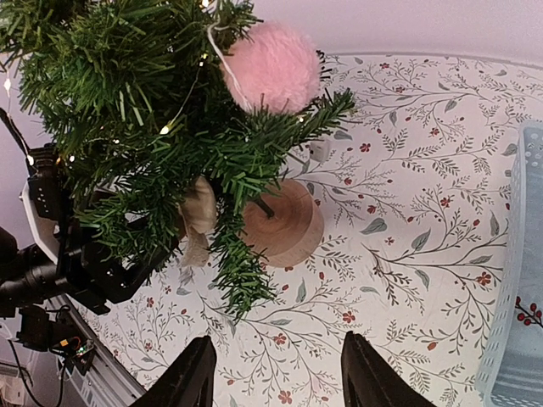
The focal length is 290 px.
### Is pixel (x=312, y=386) further away from the camera than pixel (x=368, y=158)? True or false?
False.

### Let me know the depth of pixel (x=290, y=198). Measure in centimetres. No need to be exact.
36

### Does the camera see pixel (x=444, y=131) from a shorter distance than pixel (x=456, y=387)? True or false?
False.

### Work out how far pixel (x=88, y=117) is from the camera's viewpoint. Measure in centimetres. No need to be exact.
13

### Please verify whether the lens is less than 20 cm from pixel (x=219, y=38). True or false?
True.

